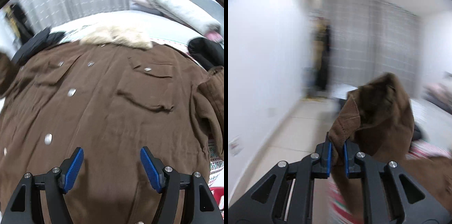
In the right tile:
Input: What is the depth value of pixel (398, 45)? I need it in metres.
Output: 1.775 m
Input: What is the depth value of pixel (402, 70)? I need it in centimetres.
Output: 204.5 cm
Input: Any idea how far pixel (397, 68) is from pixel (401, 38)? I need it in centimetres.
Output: 76.8 cm
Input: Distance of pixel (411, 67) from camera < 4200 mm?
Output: Yes
